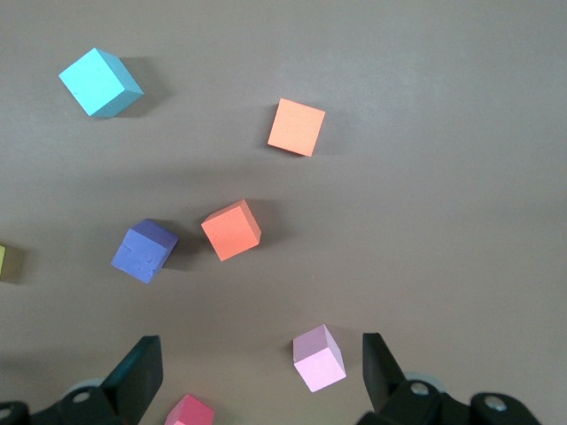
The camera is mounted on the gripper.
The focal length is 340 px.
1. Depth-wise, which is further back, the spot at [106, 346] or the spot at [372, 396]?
The spot at [106, 346] is the more distant one.
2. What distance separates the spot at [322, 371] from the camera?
51.3 cm, roughly.
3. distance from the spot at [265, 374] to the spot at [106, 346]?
It's about 27.2 cm.
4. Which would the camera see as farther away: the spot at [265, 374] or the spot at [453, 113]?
Probably the spot at [265, 374].
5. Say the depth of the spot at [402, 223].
Close to 52.5 cm.
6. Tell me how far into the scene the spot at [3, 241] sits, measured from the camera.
The camera is 52.9 cm from the spot at [3, 241].
